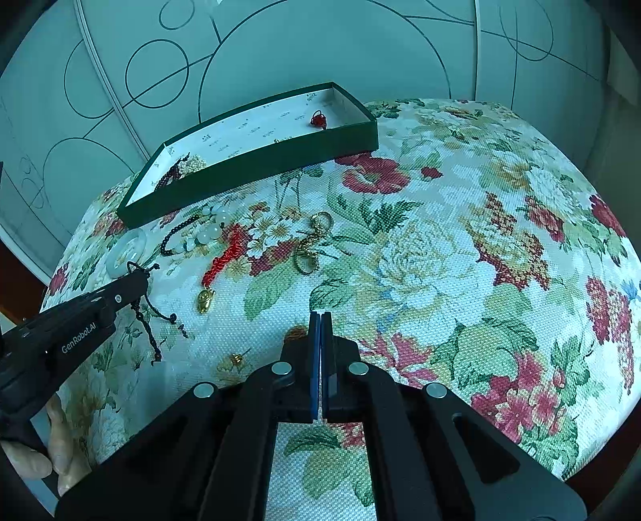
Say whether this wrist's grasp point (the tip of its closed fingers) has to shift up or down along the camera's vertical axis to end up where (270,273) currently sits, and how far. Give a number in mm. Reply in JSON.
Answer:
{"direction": "up", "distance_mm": 26}

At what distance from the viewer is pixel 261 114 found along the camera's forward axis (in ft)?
1.195

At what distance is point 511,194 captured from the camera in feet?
0.577

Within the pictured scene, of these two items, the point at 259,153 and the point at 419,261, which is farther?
the point at 259,153

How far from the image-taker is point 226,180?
9.48 inches

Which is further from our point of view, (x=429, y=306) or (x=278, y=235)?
(x=278, y=235)

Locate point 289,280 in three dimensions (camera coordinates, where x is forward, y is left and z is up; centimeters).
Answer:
(16.6, 2.1, -1.5)

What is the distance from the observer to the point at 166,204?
0.245m

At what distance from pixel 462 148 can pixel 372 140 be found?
0.107 m

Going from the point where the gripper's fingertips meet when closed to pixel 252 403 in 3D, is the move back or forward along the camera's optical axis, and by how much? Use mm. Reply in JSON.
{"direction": "back", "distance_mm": 69}

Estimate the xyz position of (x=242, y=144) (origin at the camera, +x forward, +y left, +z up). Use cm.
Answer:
(32.1, 11.3, 16.7)

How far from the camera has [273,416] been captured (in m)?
0.061

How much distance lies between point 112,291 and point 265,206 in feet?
0.492

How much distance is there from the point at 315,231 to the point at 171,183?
0.173 m

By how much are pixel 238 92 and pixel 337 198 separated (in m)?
0.331

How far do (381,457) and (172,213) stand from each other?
305 millimetres

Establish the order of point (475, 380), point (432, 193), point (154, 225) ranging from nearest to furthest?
point (475, 380), point (432, 193), point (154, 225)

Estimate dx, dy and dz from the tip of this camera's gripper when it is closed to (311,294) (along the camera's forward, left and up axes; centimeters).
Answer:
(2.7, 0.7, 1.4)

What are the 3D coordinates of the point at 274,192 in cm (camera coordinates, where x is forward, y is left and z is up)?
(23.2, 4.5, 6.4)

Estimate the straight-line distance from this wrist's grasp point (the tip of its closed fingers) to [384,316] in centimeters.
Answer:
3.7

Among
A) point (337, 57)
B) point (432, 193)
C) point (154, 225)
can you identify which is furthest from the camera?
point (337, 57)

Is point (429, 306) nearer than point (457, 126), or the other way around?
point (429, 306)

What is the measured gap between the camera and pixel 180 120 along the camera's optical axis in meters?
0.377

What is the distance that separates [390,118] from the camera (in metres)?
0.292

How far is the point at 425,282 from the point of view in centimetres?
14.5

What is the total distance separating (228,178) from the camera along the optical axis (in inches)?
9.42

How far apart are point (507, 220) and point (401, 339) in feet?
0.450
